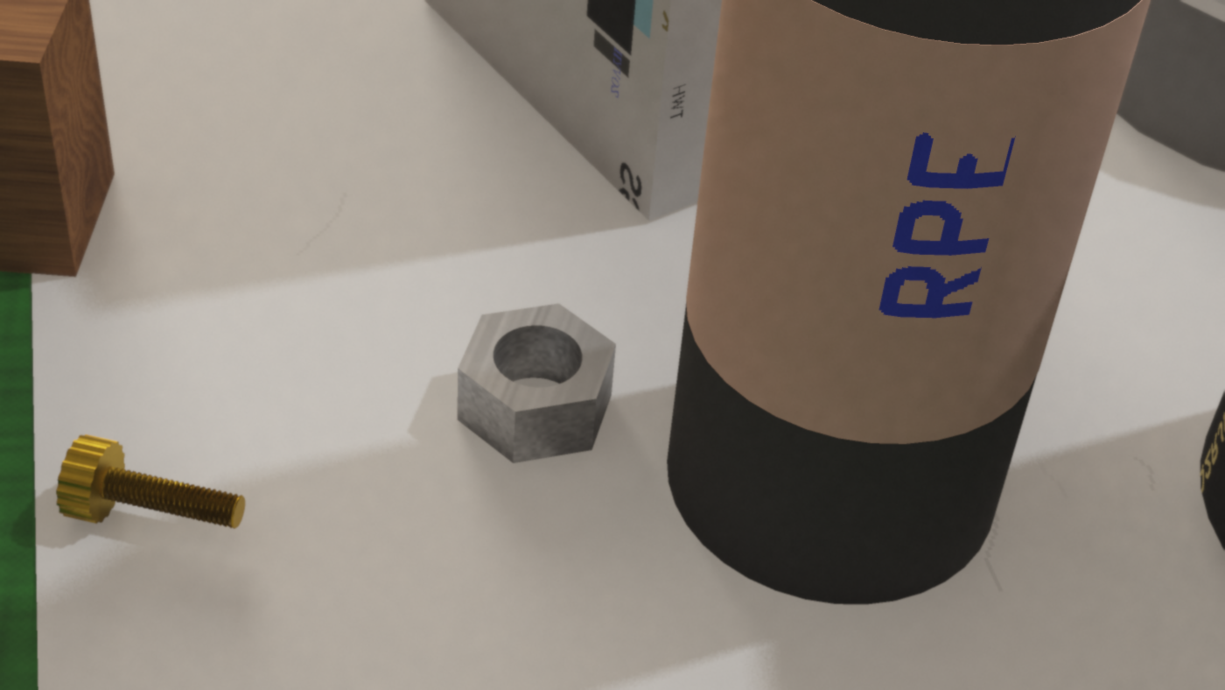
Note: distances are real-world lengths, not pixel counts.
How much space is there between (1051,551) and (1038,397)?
0.127 feet

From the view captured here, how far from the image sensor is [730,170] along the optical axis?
0.29 meters

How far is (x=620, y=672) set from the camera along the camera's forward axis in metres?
0.32

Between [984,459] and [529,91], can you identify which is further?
[529,91]

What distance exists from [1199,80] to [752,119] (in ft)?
0.58

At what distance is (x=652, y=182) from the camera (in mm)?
392

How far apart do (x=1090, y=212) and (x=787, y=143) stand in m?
0.16

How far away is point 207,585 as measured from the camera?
0.32m

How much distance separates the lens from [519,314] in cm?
35.7

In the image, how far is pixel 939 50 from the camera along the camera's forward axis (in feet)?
0.82

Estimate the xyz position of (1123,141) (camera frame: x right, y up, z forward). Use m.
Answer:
(0.114, 0.045, 0.430)

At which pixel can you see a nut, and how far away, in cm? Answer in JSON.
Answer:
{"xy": [535, 355], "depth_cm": 36.0}

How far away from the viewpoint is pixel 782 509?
317 mm

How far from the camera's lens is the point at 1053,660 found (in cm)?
32.3

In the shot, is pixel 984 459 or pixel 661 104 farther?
pixel 661 104

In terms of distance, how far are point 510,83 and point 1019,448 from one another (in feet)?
0.47

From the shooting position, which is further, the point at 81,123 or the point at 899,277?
the point at 81,123

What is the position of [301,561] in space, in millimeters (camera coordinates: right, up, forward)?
(-53, -37, 328)
